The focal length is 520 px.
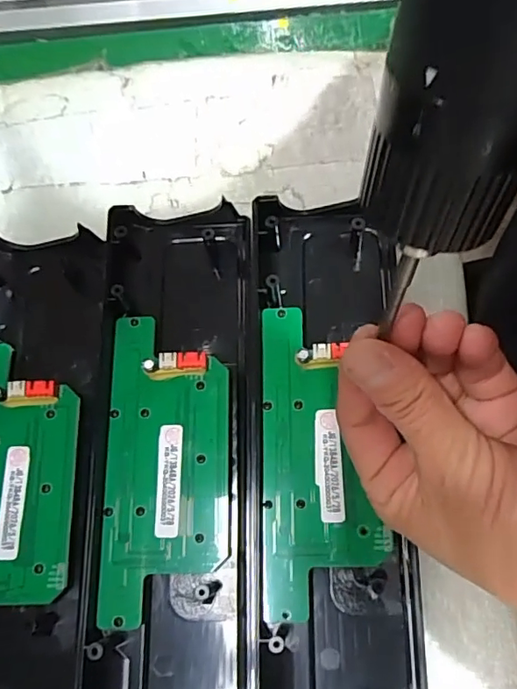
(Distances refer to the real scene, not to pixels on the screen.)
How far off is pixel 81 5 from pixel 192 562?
339 mm

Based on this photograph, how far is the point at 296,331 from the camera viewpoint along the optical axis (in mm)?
247

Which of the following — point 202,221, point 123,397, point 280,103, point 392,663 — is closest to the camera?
point 392,663

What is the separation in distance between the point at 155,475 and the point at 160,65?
0.234 metres

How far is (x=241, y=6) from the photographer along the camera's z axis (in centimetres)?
34.6

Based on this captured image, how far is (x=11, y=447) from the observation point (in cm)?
23.6

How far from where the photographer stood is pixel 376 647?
0.199m

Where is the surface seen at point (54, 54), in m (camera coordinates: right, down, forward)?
(-0.121, -0.169, 0.342)

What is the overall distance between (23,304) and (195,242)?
0.092 meters

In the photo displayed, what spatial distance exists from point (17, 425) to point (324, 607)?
159mm

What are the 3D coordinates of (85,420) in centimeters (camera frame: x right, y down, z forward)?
(-7.9, 3.6, 24.0)

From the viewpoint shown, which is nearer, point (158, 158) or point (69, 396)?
point (69, 396)

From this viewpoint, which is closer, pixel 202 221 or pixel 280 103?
pixel 202 221

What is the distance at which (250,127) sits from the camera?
0.304 m

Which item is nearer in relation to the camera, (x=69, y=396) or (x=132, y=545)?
(x=132, y=545)

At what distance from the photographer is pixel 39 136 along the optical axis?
0.307 m

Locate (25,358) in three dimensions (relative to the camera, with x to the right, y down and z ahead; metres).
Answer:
(-0.112, 0.008, 0.258)

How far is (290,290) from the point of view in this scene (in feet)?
0.872

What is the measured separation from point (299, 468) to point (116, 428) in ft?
0.278

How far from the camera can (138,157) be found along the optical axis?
30.0 centimetres

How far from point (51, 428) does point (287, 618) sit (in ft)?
0.441

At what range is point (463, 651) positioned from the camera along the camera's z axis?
19.7cm

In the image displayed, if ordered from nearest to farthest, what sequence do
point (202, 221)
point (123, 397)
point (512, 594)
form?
1. point (512, 594)
2. point (123, 397)
3. point (202, 221)
